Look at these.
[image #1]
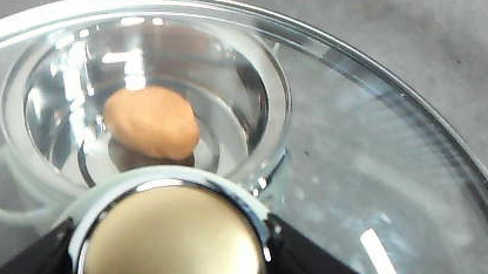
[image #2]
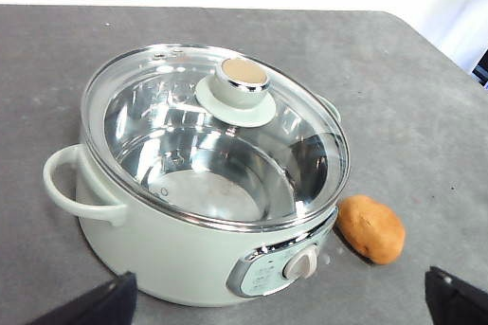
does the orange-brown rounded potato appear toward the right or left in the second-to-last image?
left

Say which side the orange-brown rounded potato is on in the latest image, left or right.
right

